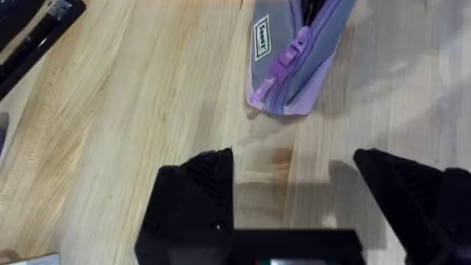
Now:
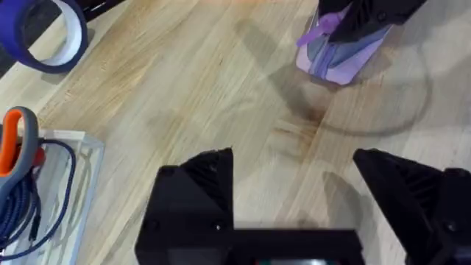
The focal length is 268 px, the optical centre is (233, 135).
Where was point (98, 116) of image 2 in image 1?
[42, 221]
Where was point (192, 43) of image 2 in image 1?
[126, 101]
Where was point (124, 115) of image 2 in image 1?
[72, 211]
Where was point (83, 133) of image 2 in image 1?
[24, 263]
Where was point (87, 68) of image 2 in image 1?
[12, 164]
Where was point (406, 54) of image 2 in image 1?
[363, 56]
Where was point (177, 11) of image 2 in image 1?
[98, 65]
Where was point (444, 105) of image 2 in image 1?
[414, 108]
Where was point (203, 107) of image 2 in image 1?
hidden
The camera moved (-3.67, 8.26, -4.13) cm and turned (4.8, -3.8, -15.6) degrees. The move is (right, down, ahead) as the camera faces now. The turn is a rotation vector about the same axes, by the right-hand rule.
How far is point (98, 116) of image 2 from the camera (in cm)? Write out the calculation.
Same point in image 1: (42, 221)
Lens distortion: small
With the camera's turn undone = (42, 221) rotated by (-4.8, 3.8, 15.6) degrees = (45, 190)
Parallax in y = 190 − 116 = 74 px
Pixels from centre = 190 − 135 = 55 px
Depth = (focal length × move down − pixels from centre × move ahead) ÷ parallax = (268 × 8.26 − 55 × (-4.13)) ÷ 74 = (2213.68 − (-227.15)) ÷ 74 = 2440.83 ÷ 74 = 33.0 cm
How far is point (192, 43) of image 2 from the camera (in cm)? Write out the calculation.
Same point in image 1: (126, 101)
Lens distortion: small
With the camera's turn undone = (126, 101) rotated by (-4.8, 3.8, 15.6) degrees = (157, 100)
Parallax in y = 100 − 43 = 57 px
Pixels from centre = 100 − 135 = -35 px
Depth = (focal length × move down − pixels from centre × move ahead) ÷ parallax = (268 × 8.26 − (-35) × (-4.13)) ÷ 57 = (2213.68 − 144.55) ÷ 57 = 2069.13 ÷ 57 = 36.3 cm
